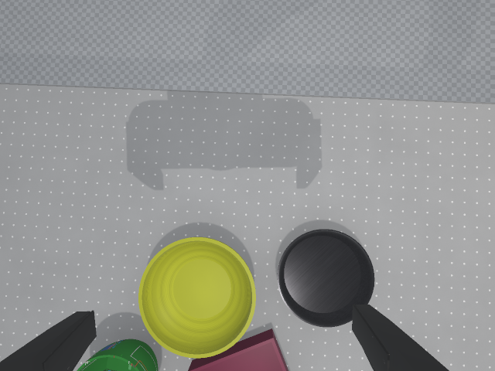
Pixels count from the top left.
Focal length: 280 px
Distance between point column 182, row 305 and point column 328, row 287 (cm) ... 13
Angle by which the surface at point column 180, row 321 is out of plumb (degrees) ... 59
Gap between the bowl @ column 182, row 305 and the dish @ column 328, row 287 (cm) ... 2
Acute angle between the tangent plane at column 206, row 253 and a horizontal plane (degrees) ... 29
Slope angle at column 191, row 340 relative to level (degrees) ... 49
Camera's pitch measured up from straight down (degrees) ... 4
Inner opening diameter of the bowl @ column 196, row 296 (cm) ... 9
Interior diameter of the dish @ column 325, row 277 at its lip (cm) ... 8
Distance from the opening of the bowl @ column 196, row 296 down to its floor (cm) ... 2
